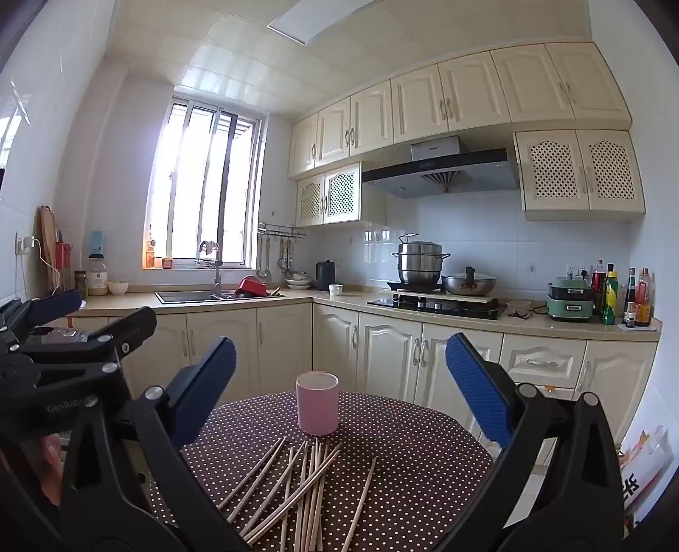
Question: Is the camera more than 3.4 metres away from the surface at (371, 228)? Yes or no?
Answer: no

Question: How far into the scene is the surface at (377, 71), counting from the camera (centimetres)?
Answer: 148.4 centimetres

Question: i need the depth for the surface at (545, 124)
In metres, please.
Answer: 0.889 metres

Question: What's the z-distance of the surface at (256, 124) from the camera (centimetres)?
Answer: 209.1 centimetres

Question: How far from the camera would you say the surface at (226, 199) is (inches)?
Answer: 76.9 inches

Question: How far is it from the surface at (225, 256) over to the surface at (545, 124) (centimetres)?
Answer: 234.5 centimetres

